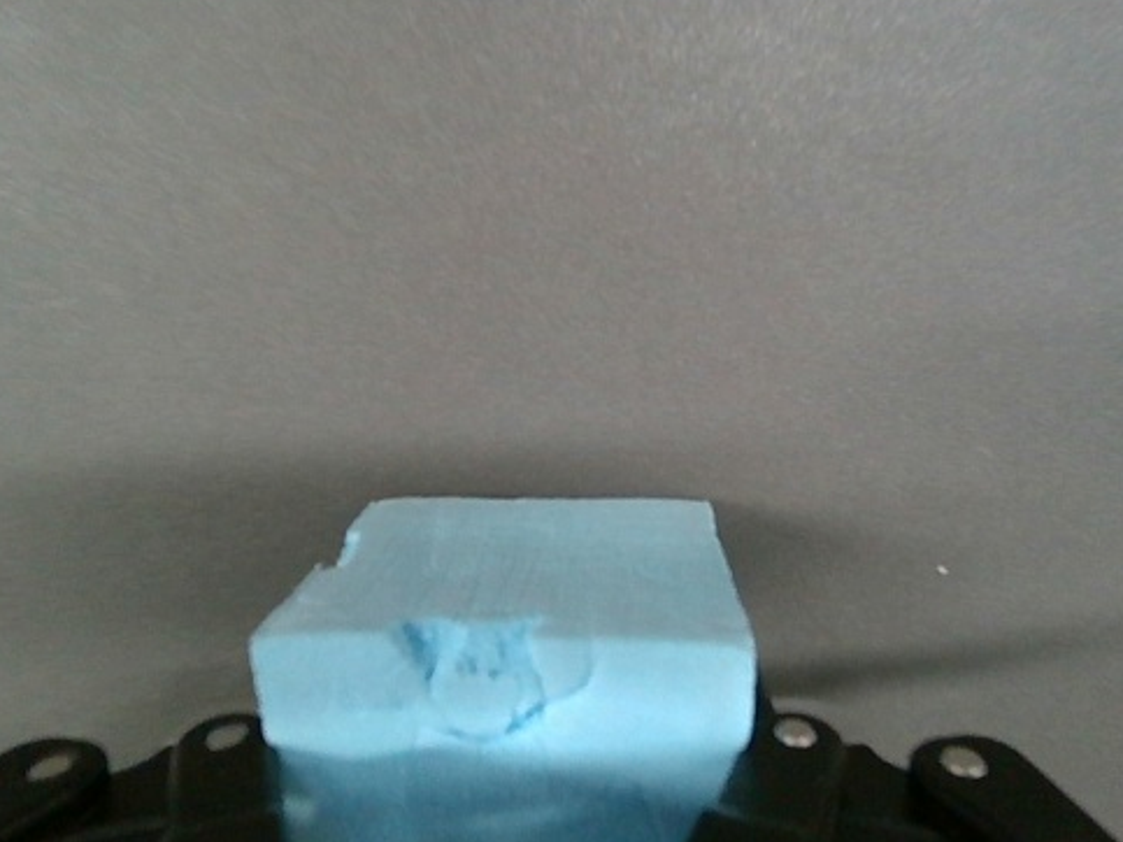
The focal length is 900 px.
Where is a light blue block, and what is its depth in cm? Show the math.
Location: (510, 691)
Edges: (259, 698), (752, 698)
Apparent span = 752 - 259 = 493 px
Real span: about 6.2 cm
Distance from the camera = focal length * real span / apparent span = 900 * 6.2 / 493 = 11.3 cm
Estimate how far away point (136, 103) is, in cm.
15.5
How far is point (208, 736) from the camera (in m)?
0.117
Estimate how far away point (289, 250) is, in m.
0.157
